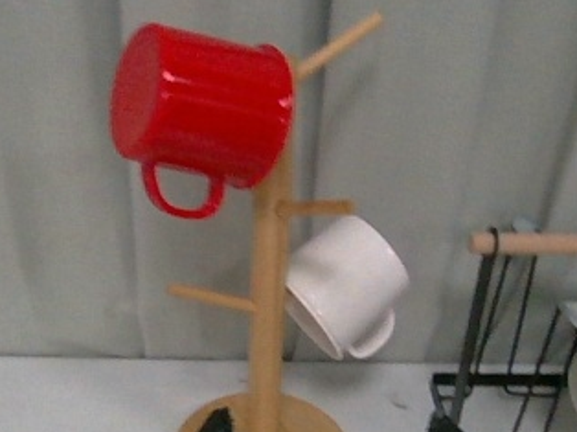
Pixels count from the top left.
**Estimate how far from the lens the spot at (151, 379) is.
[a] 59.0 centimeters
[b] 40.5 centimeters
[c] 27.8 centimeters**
a

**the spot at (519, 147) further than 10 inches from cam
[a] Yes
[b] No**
a

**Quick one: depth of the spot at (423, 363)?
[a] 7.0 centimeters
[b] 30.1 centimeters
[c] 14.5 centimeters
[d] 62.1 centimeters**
d

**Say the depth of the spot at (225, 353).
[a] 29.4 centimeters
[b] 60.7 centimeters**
b

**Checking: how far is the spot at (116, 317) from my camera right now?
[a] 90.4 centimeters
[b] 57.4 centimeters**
b

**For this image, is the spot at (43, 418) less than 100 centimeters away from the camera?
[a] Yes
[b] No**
a

